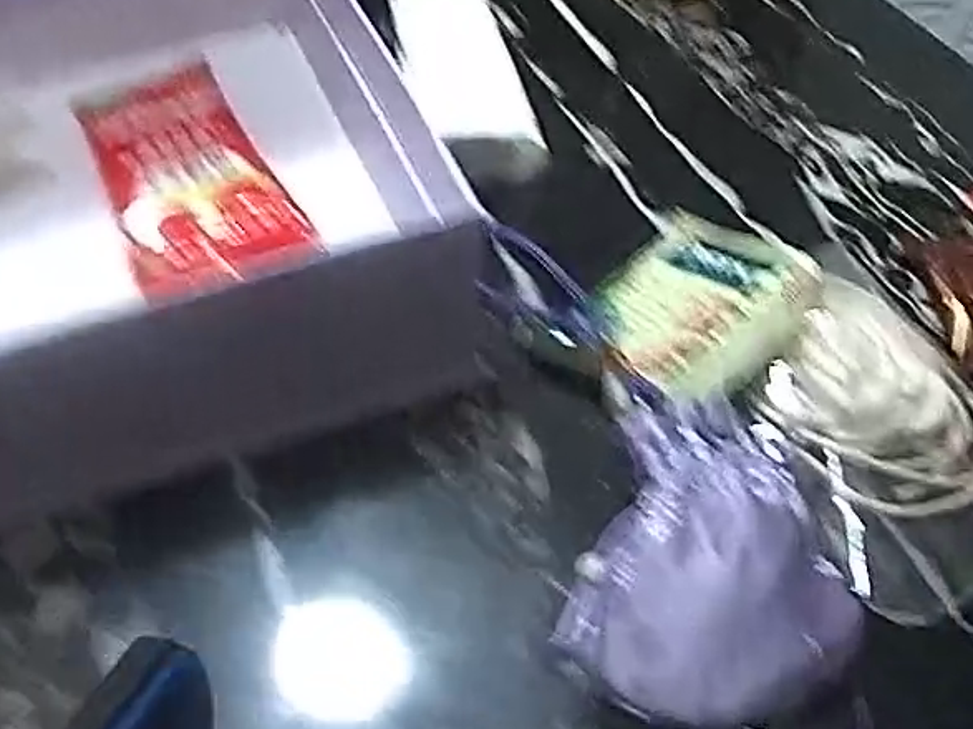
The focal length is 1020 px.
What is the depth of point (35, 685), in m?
0.20
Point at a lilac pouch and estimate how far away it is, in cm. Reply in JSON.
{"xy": [708, 608], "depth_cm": 20.1}
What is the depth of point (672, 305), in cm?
28.4
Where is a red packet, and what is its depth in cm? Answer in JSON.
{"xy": [203, 212], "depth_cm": 30.1}
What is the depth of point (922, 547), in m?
0.25
